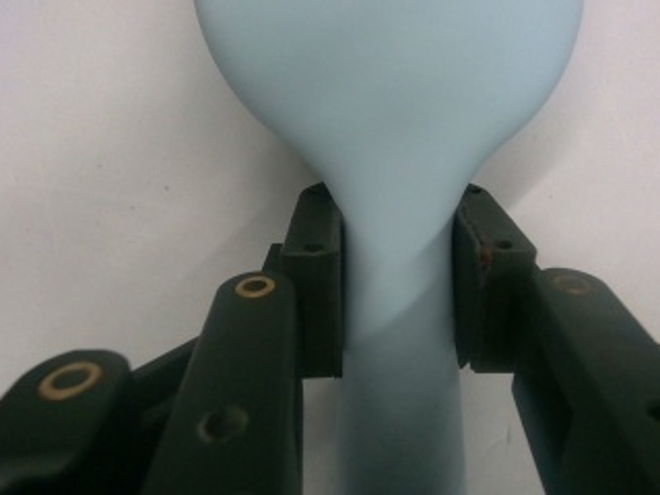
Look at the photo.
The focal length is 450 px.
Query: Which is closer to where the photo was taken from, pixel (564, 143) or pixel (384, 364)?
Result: pixel (384, 364)
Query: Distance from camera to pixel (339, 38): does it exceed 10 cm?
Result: no
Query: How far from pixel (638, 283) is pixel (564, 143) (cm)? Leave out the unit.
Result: 4.0
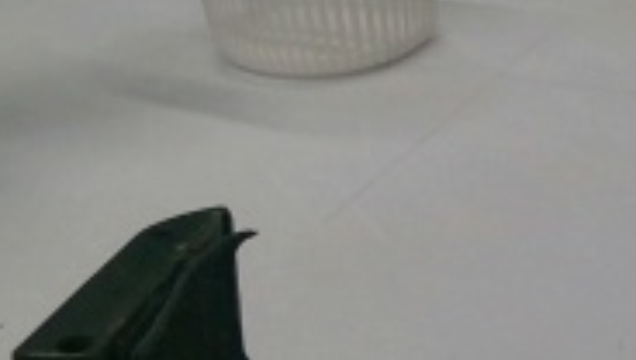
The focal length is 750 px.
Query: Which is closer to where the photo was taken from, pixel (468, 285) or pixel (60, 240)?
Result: pixel (468, 285)
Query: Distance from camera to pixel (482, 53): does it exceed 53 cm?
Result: no
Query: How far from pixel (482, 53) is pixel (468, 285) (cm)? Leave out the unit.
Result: 18.8
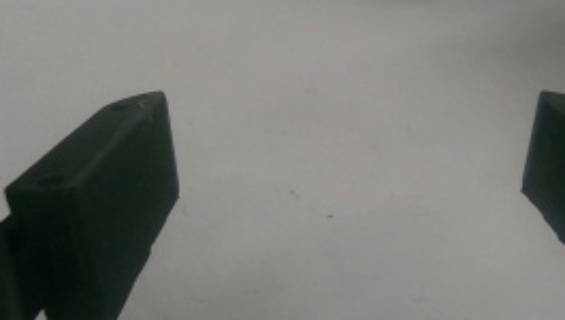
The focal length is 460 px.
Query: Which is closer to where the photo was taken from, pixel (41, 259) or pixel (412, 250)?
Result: pixel (41, 259)
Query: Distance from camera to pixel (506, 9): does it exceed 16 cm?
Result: yes
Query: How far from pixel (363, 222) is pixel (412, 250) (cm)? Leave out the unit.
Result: 2.2
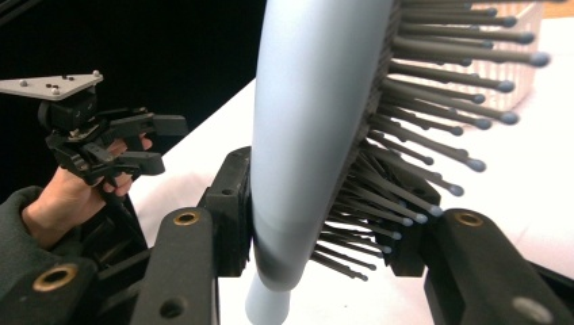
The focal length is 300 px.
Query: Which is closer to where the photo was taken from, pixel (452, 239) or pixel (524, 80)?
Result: pixel (452, 239)
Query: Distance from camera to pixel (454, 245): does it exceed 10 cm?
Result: no
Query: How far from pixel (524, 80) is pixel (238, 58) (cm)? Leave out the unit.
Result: 110.6
